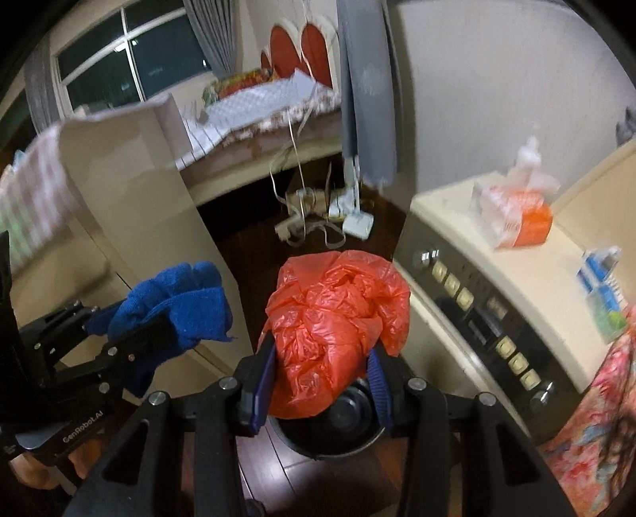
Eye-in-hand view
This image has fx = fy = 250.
Question: What is the distance between the camera and the spot at pixel (299,139)? Answer in a sentence.
Answer: Along the camera's viewing axis, the spot at pixel (299,139) is 924 mm out.

Question: How far is the spot at pixel (136,364) from me, looking through this camera? Answer in a sentence.
Answer: The image puts the spot at pixel (136,364) at a depth of 112 mm.

Question: how far is the spot at pixel (136,364) from the spot at pixel (299,139) in real life
Answer in a sentence.
Answer: The spot at pixel (136,364) lies at a distance from the spot at pixel (299,139) of about 1029 mm.

